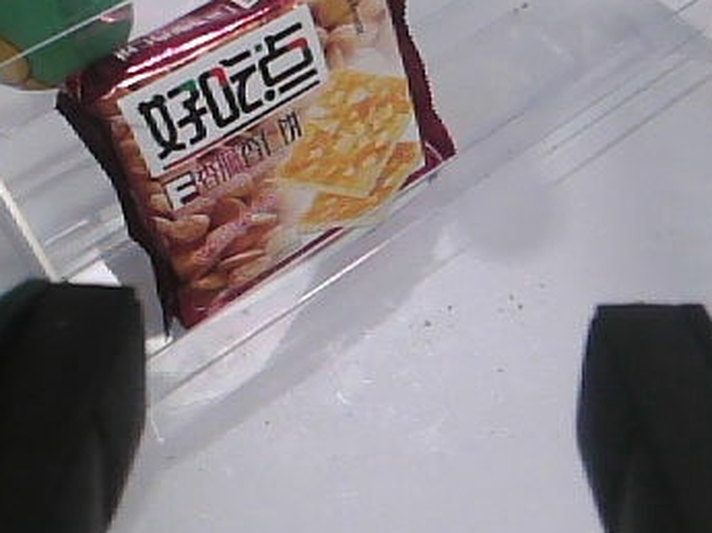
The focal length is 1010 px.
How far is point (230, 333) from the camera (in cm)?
42.9
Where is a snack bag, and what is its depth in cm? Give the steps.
Position in the image: (259, 127)
Edges: (122, 204), (413, 48)
Apparent size = sqrt((413 - 122)^2 + (204 - 48)^2) = 330 px
True size ≈ 13.4 cm
Distance from the camera = focal length * true size / apparent size = 1010 * 13.4 / 330 = 41.0 cm
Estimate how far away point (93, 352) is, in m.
0.10
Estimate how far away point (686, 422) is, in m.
0.09
